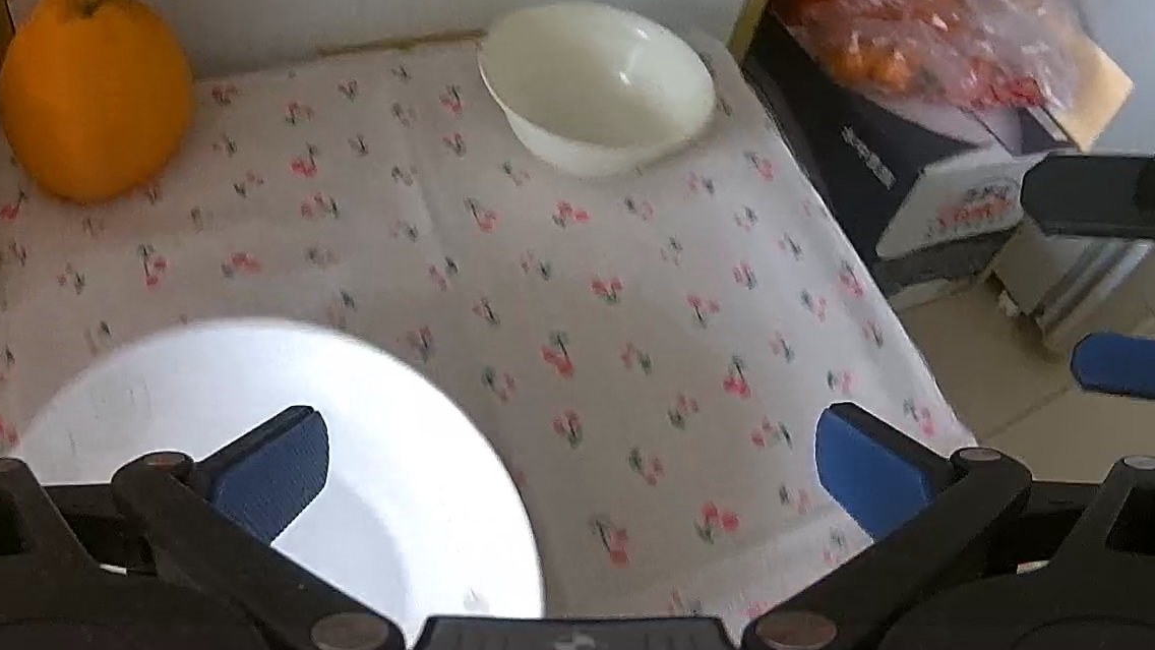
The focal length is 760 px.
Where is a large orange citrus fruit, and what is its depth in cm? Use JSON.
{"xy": [96, 109], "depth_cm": 25.8}
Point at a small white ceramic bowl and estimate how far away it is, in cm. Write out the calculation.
Pixel: (599, 83)
Edge pixels: (504, 114), (694, 50)
Span in the image = √((694 - 504)² + (114 - 50)²) = 200 px
Real span ≈ 10.0 cm
Depth = focal length × real span / span in the image = 760 × 10.0 / 200 = 38.0 cm
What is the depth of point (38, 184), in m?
0.280
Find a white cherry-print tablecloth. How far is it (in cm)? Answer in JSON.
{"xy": [629, 317], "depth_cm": 31.3}
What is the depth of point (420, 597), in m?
0.205
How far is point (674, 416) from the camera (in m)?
0.286
